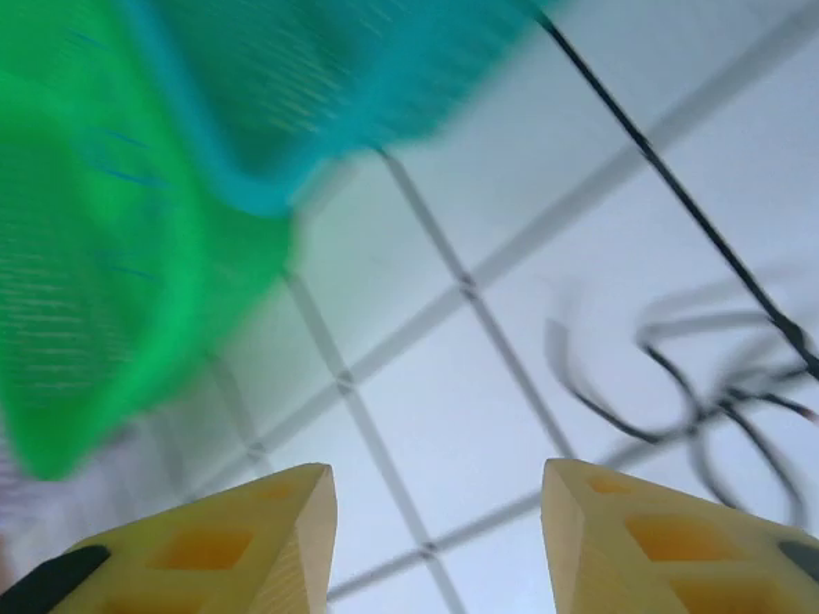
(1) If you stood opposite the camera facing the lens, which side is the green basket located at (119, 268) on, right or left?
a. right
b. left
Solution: a.
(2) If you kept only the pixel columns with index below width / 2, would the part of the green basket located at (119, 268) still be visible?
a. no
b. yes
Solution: b.
